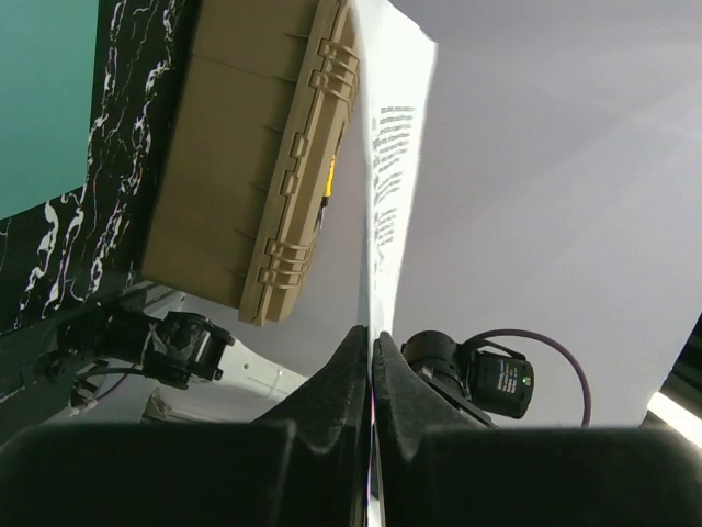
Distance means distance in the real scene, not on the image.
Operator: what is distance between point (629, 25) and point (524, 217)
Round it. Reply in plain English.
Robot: Close to 38 cm.
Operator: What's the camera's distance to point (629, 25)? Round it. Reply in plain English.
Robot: Around 80 cm.
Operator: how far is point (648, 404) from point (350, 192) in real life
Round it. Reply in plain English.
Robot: 71 cm
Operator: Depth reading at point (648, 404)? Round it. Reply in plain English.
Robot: It's 89 cm away.
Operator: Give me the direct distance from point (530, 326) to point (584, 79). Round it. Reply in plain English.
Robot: Around 46 cm, point to point.
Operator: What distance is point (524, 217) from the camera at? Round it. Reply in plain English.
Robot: Somewhere near 85 cm.
